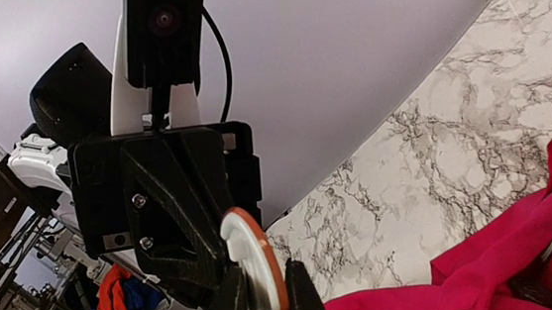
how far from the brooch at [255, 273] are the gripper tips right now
1.5 cm in a straight line.
